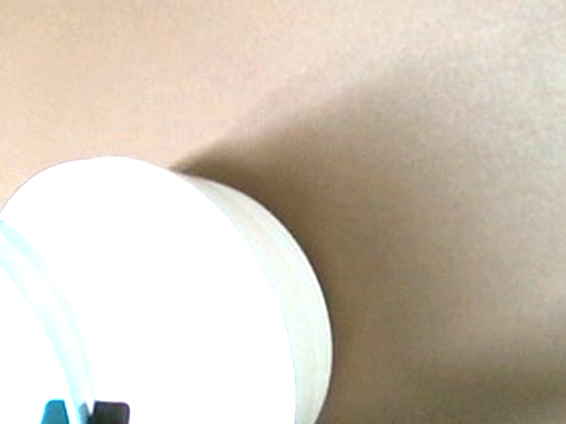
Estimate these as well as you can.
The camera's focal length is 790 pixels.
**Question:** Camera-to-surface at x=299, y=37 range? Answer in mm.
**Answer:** 253

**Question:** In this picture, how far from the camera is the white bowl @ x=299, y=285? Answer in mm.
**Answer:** 236

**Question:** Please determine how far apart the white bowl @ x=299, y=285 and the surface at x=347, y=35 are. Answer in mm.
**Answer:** 77

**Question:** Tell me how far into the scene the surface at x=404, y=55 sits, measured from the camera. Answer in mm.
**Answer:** 237

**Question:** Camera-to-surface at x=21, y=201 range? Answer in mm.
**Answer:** 246

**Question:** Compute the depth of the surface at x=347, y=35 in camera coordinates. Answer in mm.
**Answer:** 245

